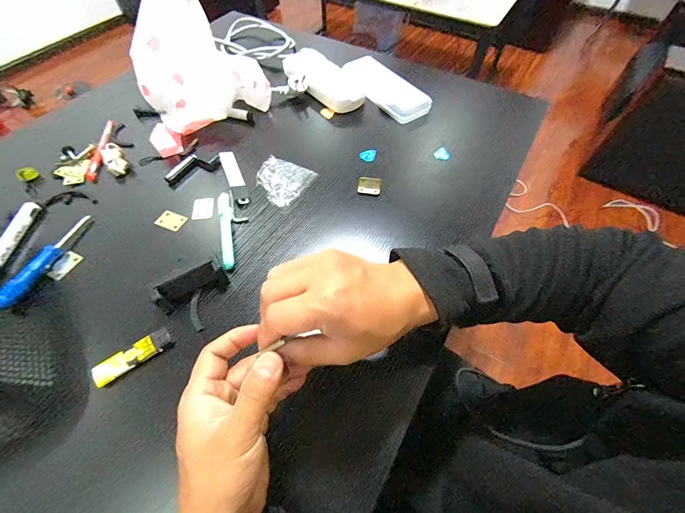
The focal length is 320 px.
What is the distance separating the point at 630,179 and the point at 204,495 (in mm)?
1867

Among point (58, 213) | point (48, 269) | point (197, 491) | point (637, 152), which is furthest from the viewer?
point (637, 152)

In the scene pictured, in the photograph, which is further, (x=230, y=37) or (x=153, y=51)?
(x=230, y=37)

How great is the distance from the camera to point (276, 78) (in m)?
0.665

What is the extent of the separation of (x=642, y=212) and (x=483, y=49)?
3.531ft

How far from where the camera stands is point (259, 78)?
0.546 m

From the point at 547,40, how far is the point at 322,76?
2250 millimetres

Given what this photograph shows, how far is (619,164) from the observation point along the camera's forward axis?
4.601ft

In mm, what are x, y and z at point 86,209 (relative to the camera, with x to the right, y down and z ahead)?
(-369, -68, 461)

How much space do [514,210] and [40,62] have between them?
2.643 m

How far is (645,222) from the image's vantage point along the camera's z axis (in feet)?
4.237

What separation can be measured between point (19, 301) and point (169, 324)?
184 mm

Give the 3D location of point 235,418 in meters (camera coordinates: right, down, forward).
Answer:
(-0.069, 0.104, 0.206)

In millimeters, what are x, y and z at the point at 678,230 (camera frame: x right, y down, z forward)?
(1299, -102, 1237)

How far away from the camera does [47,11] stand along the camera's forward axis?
5.988ft

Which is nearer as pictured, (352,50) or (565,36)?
(352,50)

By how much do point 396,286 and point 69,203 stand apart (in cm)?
50.6

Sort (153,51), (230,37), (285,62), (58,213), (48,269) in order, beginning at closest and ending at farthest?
(48,269), (58,213), (153,51), (285,62), (230,37)

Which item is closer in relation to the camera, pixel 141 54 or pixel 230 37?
pixel 141 54

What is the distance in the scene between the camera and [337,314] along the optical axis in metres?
0.207

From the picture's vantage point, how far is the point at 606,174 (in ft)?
4.836

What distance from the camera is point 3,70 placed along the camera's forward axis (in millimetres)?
1772

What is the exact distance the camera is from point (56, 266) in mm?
402
